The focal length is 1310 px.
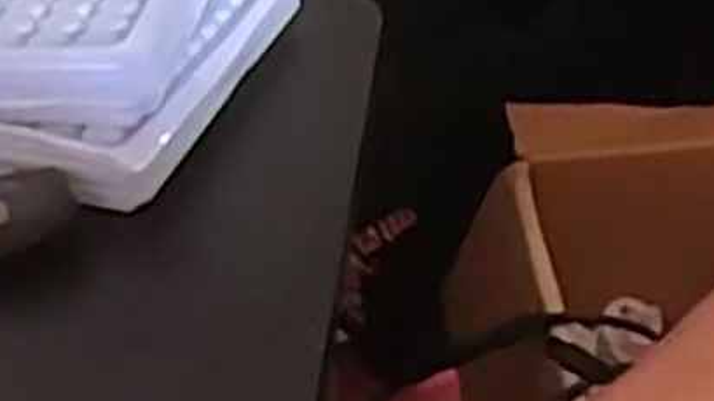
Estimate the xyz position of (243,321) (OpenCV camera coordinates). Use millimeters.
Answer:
(-33, 35, 392)

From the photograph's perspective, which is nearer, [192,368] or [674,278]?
[192,368]

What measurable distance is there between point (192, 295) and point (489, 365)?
9.41 inches

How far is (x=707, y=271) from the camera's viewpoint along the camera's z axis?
74.0 cm

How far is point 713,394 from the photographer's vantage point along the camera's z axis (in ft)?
0.888

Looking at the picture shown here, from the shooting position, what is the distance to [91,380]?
0.379 m

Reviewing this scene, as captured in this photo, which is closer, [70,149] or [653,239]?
[70,149]

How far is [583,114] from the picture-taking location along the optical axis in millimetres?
762

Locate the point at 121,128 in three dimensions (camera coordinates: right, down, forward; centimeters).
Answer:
(-7.3, -2.3, 42.0)

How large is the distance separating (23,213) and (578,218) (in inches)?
15.34

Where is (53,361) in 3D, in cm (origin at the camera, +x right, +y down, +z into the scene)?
(-8.4, 4.5, 38.2)

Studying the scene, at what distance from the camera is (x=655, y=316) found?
75.9 cm

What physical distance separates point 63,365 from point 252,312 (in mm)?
54

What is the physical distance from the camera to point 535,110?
76.0 centimetres

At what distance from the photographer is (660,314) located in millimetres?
756

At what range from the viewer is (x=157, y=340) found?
393 millimetres

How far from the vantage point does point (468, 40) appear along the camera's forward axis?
1076mm

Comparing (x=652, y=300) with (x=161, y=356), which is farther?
(x=652, y=300)

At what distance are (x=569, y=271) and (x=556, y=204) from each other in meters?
0.048

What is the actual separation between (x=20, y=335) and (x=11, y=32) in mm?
99

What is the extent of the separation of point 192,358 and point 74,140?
0.084 meters
